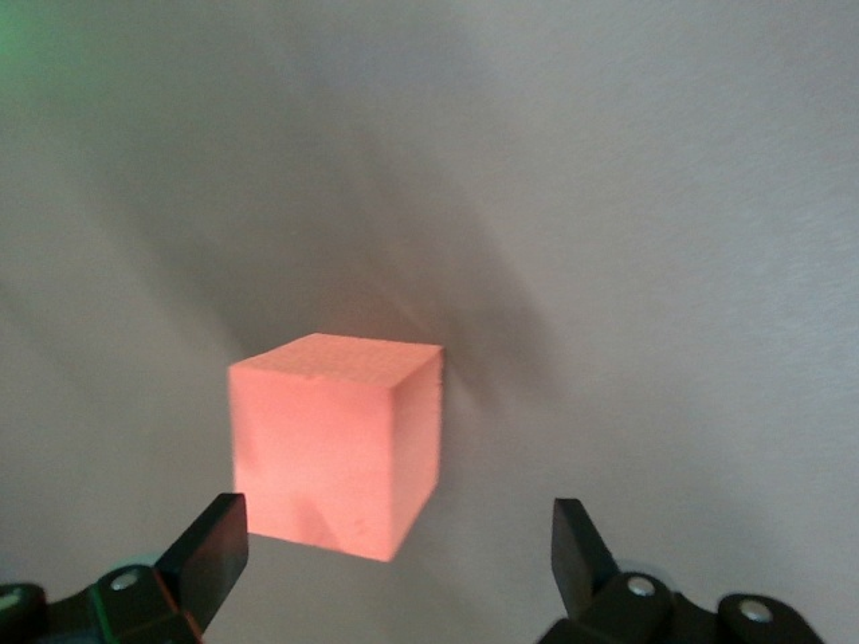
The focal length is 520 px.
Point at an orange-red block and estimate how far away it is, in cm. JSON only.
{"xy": [336, 412], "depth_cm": 15.8}
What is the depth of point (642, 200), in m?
0.18
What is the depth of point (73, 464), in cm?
28.7
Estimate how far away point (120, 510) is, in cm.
28.8
